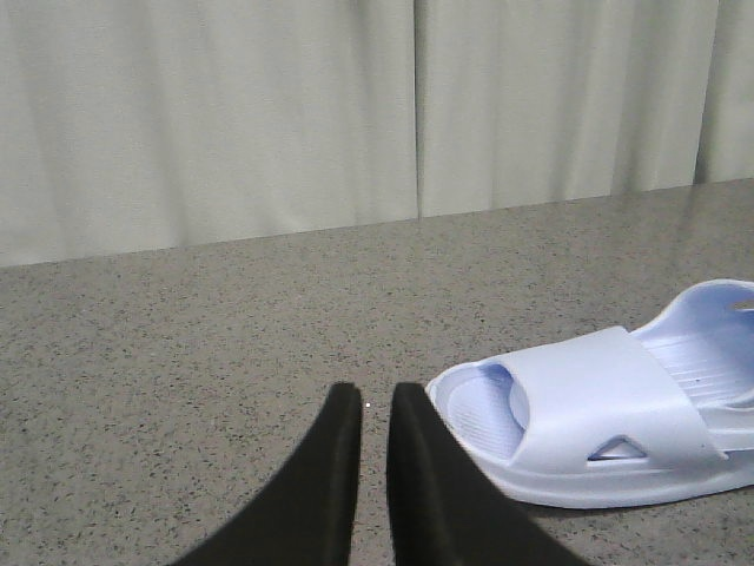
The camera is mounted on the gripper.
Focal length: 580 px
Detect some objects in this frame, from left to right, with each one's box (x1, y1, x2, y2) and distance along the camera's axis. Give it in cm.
- white curtain: [0, 0, 754, 265], 52.6 cm
- white plastic slipper: [426, 279, 754, 508], 27.8 cm

